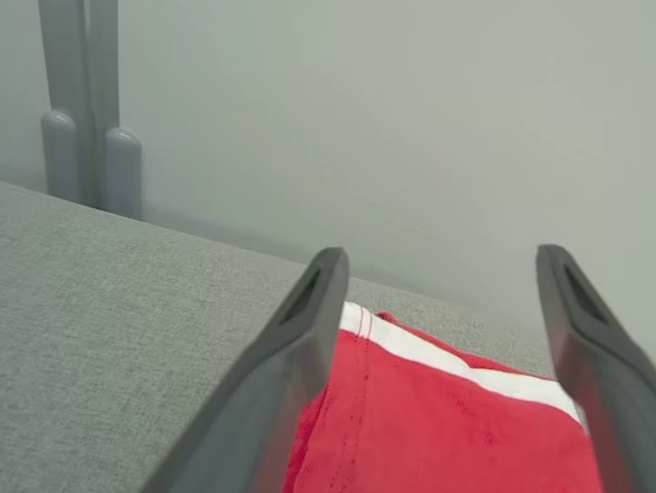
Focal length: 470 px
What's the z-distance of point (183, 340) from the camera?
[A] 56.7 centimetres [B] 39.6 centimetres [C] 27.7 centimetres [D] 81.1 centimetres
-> C
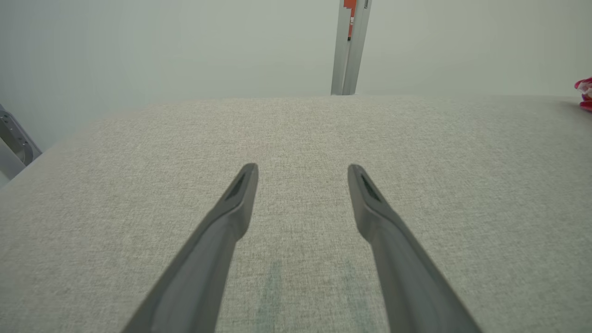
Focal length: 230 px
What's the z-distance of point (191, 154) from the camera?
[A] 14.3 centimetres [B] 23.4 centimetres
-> B
